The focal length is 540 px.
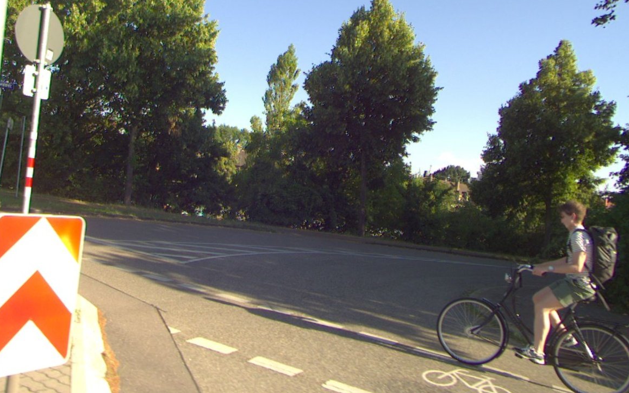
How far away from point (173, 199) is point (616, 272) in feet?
80.8

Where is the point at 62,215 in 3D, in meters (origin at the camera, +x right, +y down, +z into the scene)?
(-7.87, 0.59, 15.90)

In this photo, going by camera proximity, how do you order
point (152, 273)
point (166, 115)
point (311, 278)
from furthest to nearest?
point (166, 115) > point (311, 278) > point (152, 273)

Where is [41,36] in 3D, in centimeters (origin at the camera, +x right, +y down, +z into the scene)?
(-283, -160, 519)

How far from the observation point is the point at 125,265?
29.5 ft

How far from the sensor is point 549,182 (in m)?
32.7

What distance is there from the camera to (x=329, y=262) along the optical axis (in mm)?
15160

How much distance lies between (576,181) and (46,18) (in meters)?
36.0

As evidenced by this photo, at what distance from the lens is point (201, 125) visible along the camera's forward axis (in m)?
29.5

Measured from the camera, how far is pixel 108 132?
27343mm

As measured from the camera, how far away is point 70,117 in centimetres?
2738

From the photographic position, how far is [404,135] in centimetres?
3083

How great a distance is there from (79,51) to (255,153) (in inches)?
570

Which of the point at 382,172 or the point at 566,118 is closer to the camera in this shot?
the point at 382,172

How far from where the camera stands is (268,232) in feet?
74.1

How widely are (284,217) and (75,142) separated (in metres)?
11.9

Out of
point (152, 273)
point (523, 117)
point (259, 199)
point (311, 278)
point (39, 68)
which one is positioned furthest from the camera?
point (523, 117)

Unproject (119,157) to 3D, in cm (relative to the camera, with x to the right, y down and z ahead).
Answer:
(-1034, -200, 2739)

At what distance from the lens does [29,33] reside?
505 cm

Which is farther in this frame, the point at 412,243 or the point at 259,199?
the point at 412,243

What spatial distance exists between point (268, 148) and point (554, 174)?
1679cm

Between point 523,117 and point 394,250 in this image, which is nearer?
point 394,250

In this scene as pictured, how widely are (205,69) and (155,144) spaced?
1024 cm
